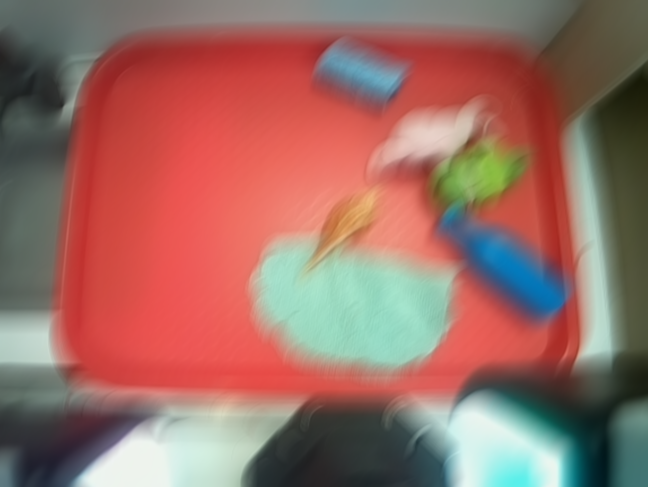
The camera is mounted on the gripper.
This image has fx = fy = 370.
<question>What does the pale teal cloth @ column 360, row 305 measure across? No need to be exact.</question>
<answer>89 mm</answer>
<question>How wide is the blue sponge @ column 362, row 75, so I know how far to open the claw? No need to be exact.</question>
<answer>33 mm</answer>
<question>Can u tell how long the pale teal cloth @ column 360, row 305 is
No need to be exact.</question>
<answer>158 mm</answer>
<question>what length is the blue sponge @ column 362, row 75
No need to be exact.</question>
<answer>70 mm</answer>
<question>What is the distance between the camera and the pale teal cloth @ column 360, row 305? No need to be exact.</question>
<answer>293 mm</answer>
